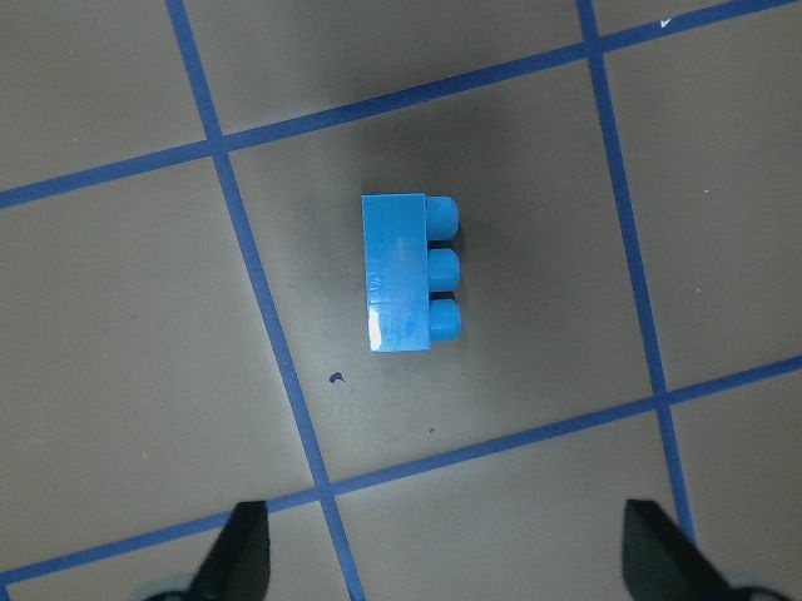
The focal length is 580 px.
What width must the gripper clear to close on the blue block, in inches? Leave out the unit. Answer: 2.2
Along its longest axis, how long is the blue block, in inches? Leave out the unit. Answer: 3.6
